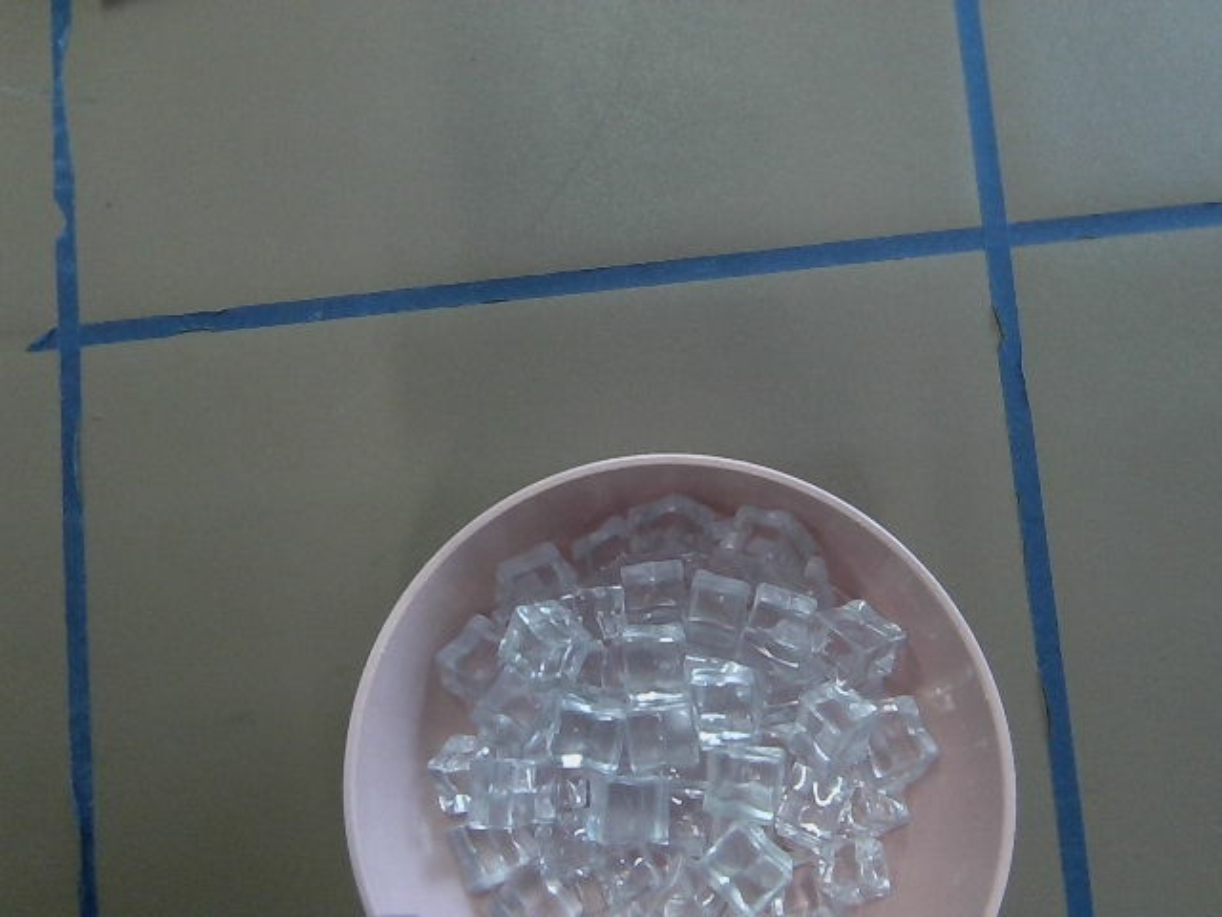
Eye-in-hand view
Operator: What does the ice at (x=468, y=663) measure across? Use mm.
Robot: 28 mm or so.
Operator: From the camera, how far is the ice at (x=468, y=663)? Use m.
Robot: About 0.321 m.
